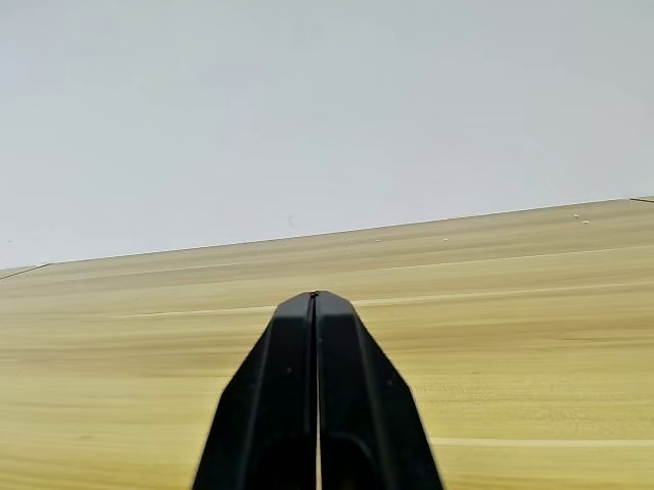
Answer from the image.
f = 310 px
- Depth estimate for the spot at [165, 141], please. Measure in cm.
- 62.0 centimetres
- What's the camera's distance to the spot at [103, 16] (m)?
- 0.539 metres
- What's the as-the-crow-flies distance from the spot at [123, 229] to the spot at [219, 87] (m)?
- 0.390 metres
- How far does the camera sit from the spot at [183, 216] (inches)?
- 26.7 inches
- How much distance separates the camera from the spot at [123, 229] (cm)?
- 70.8 centimetres
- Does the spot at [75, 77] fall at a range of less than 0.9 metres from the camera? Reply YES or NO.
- YES
